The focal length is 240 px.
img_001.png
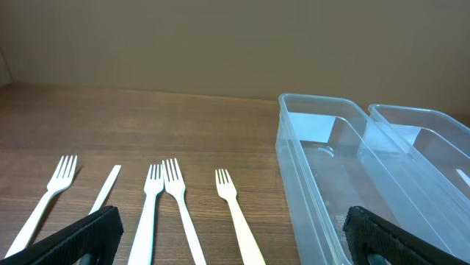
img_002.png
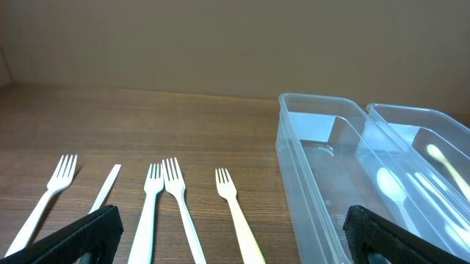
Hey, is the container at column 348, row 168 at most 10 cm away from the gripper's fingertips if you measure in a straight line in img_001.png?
No.
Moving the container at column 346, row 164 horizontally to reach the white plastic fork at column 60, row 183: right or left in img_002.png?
Left.
